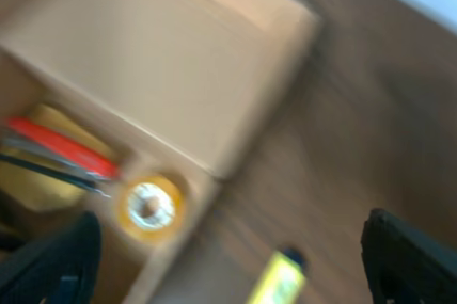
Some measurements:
<question>Trimming the image from the top edge downward, which of the yellow tape roll at x=151, y=203 or the yellow highlighter at x=281, y=282 stays visible longer?</question>
<answer>The yellow highlighter</answer>
<question>A horizontal scan of the image sees the yellow tape roll at x=151, y=203 before the yellow highlighter at x=281, y=282. At which edge, left or right, does the scan finish?</question>
<answer>Right</answer>
<question>Which way should the yellow tape roll at x=151, y=203 slide to reach the farther side edge of the photo, left or right?</question>
<answer>Right</answer>
<question>Suppose the picture is drawn on a screen starting at its top row. Which shows up first, the yellow highlighter at x=281, y=282 or the yellow tape roll at x=151, y=203?</question>
<answer>The yellow tape roll</answer>
